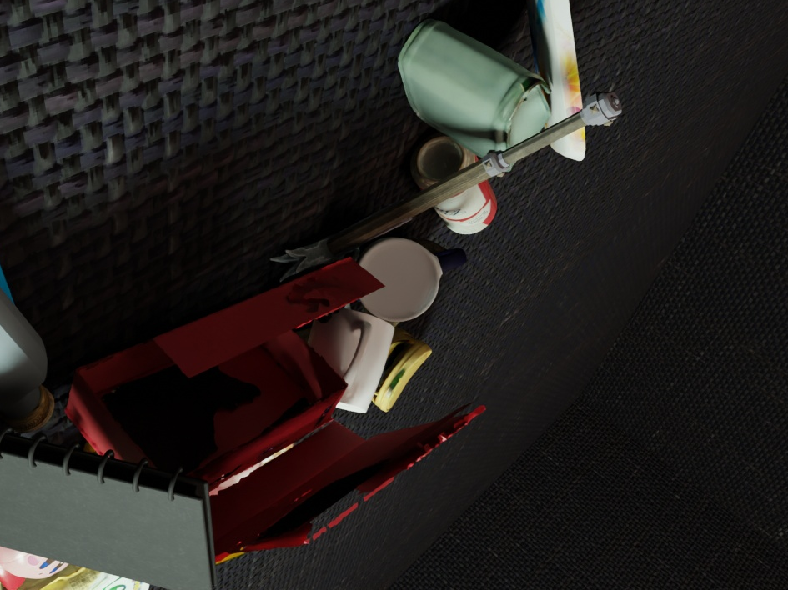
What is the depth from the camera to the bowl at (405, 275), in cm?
86.8
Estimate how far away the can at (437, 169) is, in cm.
84.3
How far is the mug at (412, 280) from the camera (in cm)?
75.7
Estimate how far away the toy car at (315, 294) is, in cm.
72.9
